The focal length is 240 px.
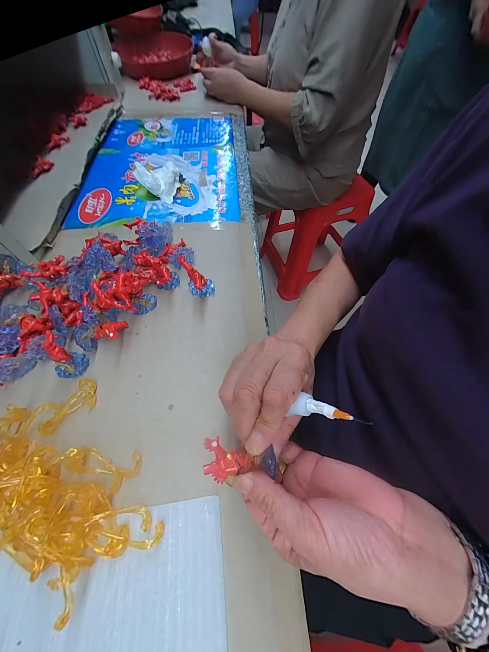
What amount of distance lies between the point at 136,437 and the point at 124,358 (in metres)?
0.092

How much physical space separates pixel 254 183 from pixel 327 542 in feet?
2.762

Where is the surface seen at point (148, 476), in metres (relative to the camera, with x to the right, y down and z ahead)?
(-0.092, 0.144, 0.227)

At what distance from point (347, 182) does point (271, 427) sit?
0.901m

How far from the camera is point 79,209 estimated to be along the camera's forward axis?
417 millimetres

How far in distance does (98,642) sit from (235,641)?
0.099 metres

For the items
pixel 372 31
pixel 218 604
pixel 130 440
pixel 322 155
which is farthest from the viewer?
pixel 322 155

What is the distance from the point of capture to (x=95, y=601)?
182 millimetres

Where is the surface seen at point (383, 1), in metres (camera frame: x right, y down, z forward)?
(0.257, -0.598, 0.440)

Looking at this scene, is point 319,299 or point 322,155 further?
point 322,155

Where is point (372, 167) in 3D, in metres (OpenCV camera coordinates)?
(0.645, -0.795, 1.196)

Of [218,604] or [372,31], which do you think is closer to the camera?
[218,604]

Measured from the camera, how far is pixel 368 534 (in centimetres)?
14.4

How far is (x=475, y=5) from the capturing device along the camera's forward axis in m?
0.652

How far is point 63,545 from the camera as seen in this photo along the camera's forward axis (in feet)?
0.615

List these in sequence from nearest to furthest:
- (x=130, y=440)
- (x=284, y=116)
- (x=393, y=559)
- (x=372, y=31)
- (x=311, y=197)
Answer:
(x=393, y=559), (x=130, y=440), (x=372, y=31), (x=284, y=116), (x=311, y=197)

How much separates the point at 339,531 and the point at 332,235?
1387 millimetres

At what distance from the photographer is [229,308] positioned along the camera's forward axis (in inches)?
12.62

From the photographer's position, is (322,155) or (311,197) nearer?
(322,155)

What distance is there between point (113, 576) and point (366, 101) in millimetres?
976

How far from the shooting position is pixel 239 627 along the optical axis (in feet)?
0.589

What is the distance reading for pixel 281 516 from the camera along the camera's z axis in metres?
0.155

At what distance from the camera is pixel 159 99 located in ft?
2.133
